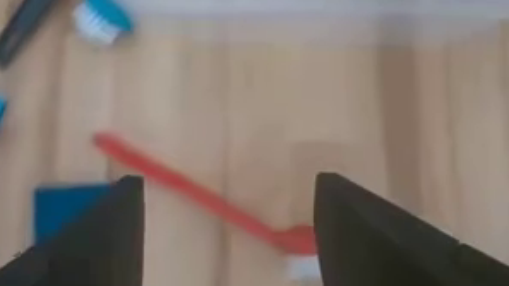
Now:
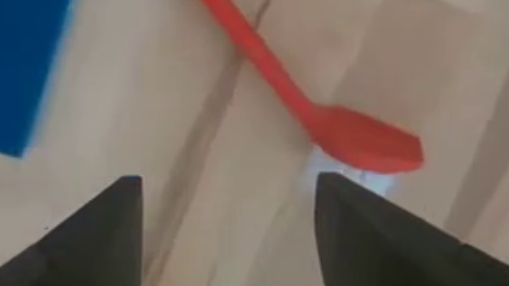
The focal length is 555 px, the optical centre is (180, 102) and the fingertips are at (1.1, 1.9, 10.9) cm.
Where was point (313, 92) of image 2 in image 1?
[277, 225]
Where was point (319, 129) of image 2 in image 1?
[287, 245]
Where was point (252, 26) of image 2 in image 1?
[223, 199]
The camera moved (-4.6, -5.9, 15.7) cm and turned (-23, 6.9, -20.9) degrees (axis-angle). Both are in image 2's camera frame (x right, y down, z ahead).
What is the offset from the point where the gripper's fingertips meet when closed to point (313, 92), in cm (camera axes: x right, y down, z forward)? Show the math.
Same point in image 1: (277, 225)
Lens distortion: small
Without the rotation = (277, 225) rotated by (23, -6.9, 20.9) degrees = (200, 18)
Parallax in x = 200 - 313 = -113 px
Pixels from centre = 200 - 180 = 20 px
Depth = (focal length * move right - pixels from centre * move ahead) / parallax = (555 * (-4.6) - 20 * 15.7) / (-113) = (-2553 - 314) / (-113) = -2867 / (-113) = 25.4 cm
Right of the camera = (x - centre x) * depth / focal length = (313 - 180) * 25.4 / 555 = 6.1 cm
Down from the camera = (y - centre y) * depth / focal length = (92 - 102) * 25.4 / 555 = -0.5 cm
Offset = (right, down, depth) - fingertips = (6.1, -0.5, 25.4) - (1.1, 1.9, 10.9) = (5.0, -2.4, 14.5) cm
Between the fingers? no
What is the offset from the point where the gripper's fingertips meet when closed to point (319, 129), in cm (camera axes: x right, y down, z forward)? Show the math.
Same point in image 1: (287, 245)
Lens distortion: small
Without the rotation = (287, 245) rotated by (23, -6.9, 20.9) degrees = (202, 38)
Parallax in x = 202 - 319 = -117 px
Pixels from centre = 202 - 180 = 22 px
Depth = (focal length * move right - pixels from centre * move ahead) / parallax = (555 * (-4.6) - 22 * 15.7) / (-117) = (-2553 - 345.4) / (-117) = -2898.4 / (-117) = 24.8 cm
Right of the camera = (x - centre x) * depth / focal length = (319 - 180) * 24.8 / 555 = 6.2 cm
Down from the camera = (y - centre y) * depth / focal length = (129 - 102) * 24.8 / 555 = 1.2 cm
Offset = (right, down, depth) - fingertips = (6.2, 1.2, 24.8) - (1.1, 1.9, 10.9) = (5.1, -0.7, 13.9) cm
Between the fingers? no
